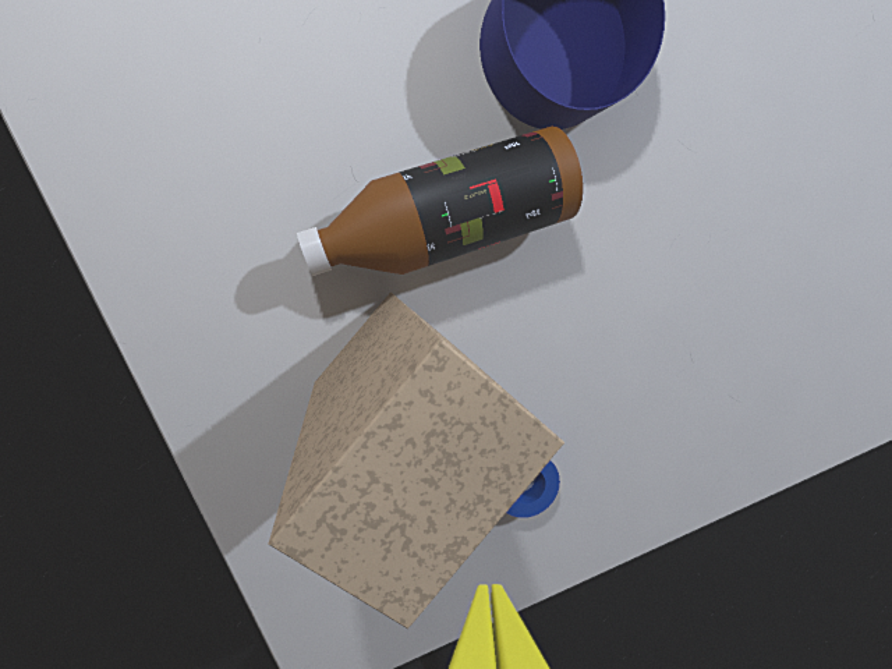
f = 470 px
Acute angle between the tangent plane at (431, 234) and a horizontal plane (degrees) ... 23
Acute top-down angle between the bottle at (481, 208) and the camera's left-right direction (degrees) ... 18
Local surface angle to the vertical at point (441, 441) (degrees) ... 90
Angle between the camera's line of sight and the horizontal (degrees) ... 75
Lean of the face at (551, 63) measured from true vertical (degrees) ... 90
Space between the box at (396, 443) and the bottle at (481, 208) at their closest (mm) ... 14
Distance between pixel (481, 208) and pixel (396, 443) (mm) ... 187
